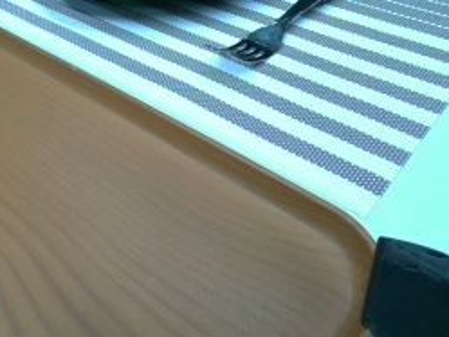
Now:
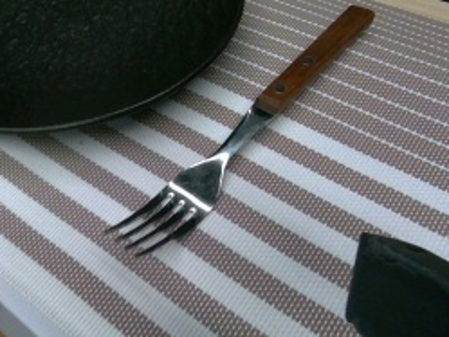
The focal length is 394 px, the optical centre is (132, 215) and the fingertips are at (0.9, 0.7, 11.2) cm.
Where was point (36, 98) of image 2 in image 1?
out of view
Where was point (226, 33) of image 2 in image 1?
out of view
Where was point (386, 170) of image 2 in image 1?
[410, 32]
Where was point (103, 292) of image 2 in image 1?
[207, 97]
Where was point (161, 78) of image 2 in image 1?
out of view
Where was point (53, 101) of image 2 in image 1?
out of view
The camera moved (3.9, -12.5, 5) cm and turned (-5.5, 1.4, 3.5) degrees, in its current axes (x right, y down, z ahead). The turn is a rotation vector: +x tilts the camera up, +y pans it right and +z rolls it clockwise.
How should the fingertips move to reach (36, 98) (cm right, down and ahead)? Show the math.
In image 1: out of view, so can't triangulate
Depth by eye ≈ 21.0 cm
Right of the camera = (x - centre x) × depth / focal length = (36 - 132) × 21.0 / 394 = -5.1 cm
Down from the camera = (y - centre y) × depth / focal length = (98 - 215) × 21.0 / 394 = -6.2 cm
Offset = (right, down, depth) - fingertips = (-5.1, -6.2, 21.0) - (0.9, 0.7, 11.2) = (-6.0, -6.9, 9.8) cm
Between the fingers? no
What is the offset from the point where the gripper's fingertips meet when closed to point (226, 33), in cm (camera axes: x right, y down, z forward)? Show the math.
In image 1: out of view, so can't triangulate
Depth by eye ≈ 20.1 cm
Right of the camera = (x - centre x) × depth / focal length = (226 - 132) × 20.1 / 394 = 4.8 cm
Down from the camera = (y - centre y) × depth / focal length = (33 - 215) × 20.1 / 394 = -9.3 cm
Offset = (right, down, depth) - fingertips = (4.8, -9.3, 20.1) - (0.9, 0.7, 11.2) = (3.9, -10.0, 8.9) cm
Between the fingers? no
